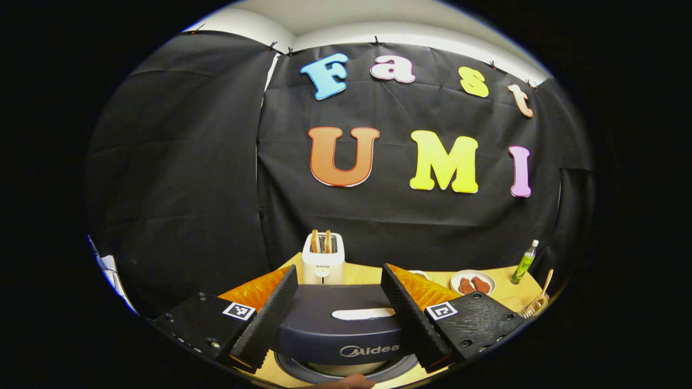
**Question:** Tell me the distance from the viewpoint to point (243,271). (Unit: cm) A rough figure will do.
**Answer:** ~72 cm

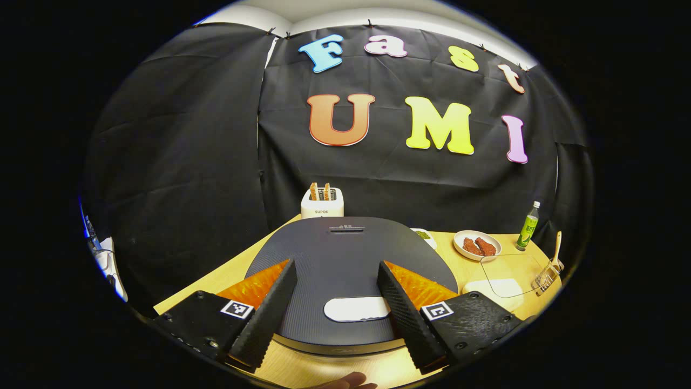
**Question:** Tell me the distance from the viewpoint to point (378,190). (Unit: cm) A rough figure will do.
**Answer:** ~75 cm

